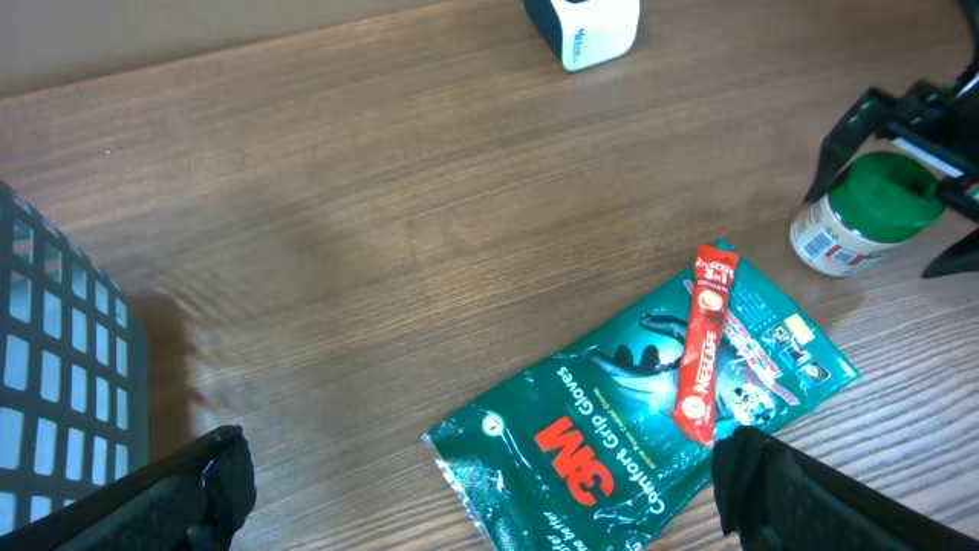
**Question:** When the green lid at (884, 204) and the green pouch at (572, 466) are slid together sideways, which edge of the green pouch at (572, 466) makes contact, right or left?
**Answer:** Right

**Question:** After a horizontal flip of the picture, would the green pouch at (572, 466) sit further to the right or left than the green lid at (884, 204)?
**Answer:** Right

